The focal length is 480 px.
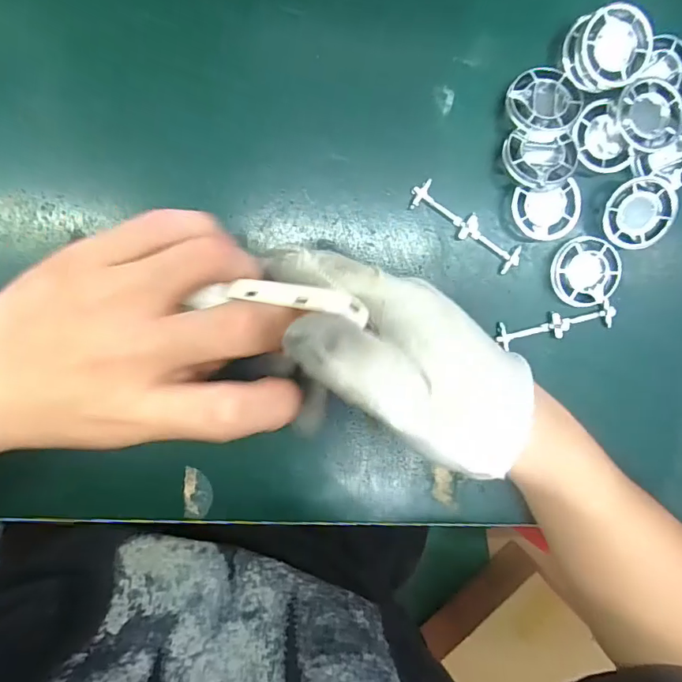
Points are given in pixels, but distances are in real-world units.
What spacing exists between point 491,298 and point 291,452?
0.15 meters

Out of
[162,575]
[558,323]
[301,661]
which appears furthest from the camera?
[162,575]

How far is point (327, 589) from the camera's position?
28.8 cm

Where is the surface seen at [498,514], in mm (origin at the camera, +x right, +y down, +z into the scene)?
(95, 105, 289)

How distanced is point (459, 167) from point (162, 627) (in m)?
0.33

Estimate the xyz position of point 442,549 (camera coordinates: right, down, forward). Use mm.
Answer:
(250, 514, 1176)

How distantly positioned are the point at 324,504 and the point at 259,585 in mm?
61

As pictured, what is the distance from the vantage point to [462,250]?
27.1 cm

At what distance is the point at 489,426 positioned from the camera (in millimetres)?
192

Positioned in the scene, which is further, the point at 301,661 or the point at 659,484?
the point at 659,484

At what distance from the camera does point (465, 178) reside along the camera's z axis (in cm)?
26.5

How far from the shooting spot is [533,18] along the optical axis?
0.26 m

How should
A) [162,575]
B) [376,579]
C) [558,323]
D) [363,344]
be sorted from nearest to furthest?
1. [363,344]
2. [558,323]
3. [162,575]
4. [376,579]

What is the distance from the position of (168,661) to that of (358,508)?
14.0 centimetres

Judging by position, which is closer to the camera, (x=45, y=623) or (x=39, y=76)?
(x=39, y=76)

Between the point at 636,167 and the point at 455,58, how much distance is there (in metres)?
0.12

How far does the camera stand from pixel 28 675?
0.26 metres

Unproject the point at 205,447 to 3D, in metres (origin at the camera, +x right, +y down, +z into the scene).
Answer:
(-0.078, 0.062, 0.277)

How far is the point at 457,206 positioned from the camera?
0.27m

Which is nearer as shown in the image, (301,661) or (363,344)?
(363,344)

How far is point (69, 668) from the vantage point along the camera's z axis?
0.27m

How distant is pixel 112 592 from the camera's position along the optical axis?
0.32 meters

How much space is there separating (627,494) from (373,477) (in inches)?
5.21
